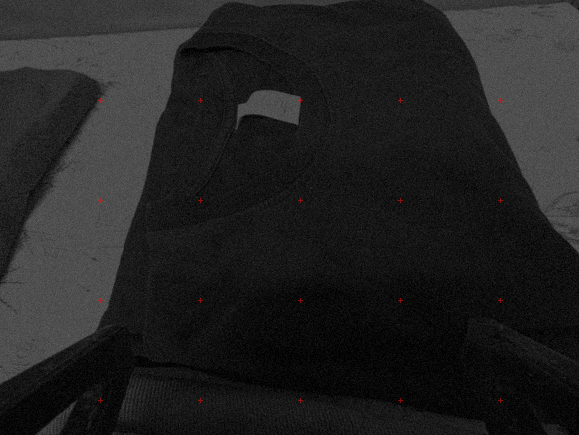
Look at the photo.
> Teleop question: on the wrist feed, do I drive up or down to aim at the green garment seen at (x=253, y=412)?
down
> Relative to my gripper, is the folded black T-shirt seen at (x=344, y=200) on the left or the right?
right
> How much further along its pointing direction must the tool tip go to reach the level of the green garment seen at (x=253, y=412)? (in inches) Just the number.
0.5
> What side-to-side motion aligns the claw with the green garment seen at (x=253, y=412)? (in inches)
left: 0.6
